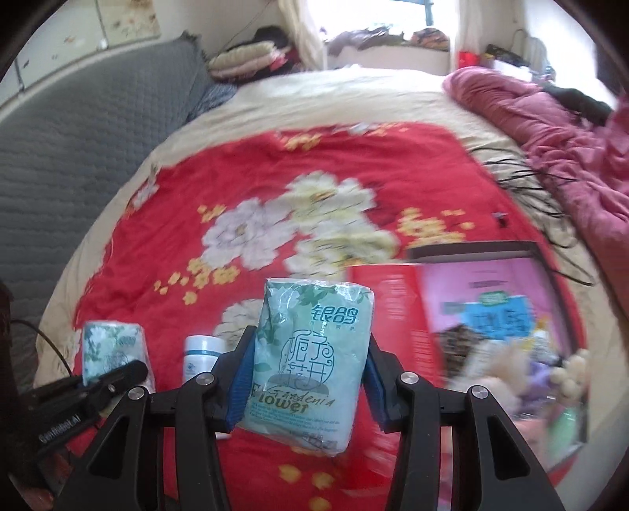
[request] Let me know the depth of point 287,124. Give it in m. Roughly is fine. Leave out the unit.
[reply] 0.63
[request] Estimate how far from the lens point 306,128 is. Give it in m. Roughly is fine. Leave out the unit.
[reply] 0.58
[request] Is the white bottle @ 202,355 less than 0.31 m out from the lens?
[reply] yes
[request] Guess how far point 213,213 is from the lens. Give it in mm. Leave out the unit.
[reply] 421
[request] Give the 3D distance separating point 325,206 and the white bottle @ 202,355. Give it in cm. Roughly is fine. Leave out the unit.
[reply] 28
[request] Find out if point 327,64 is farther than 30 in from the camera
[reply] yes
